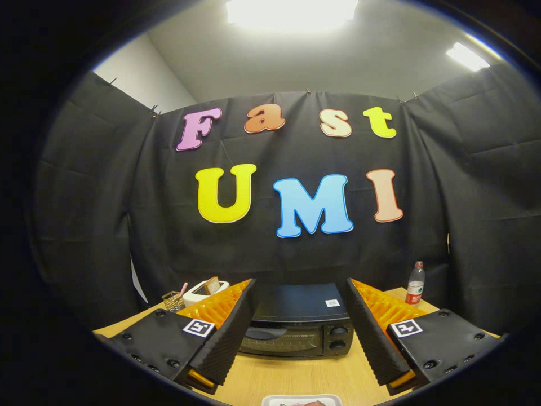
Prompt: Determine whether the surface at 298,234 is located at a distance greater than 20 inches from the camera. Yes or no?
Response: yes

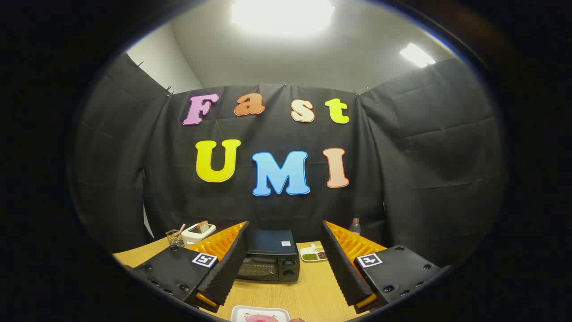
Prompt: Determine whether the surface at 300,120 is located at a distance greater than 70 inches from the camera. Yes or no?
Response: no

